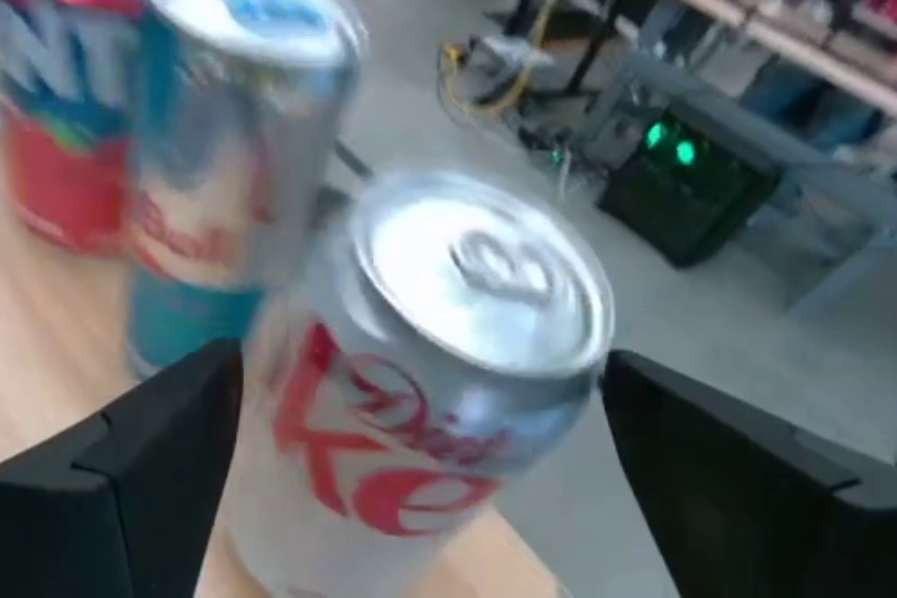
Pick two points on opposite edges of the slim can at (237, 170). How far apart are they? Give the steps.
Actual size ~ 4.6 cm
Opposite edges: (136, 167), (324, 174)
Apparent size = sqrt((324 - 136)**2 + (174 - 167)**2) = 188 px
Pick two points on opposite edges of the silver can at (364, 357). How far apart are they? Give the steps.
Actual size ~ 5.3 cm
Opposite edges: (289, 289), (504, 485)
Apparent size = sqrt((504 - 289)**2 + (485 - 289)**2) = 291 px
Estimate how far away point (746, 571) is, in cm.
7.3
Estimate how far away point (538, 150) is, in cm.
257.6
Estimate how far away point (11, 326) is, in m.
0.202
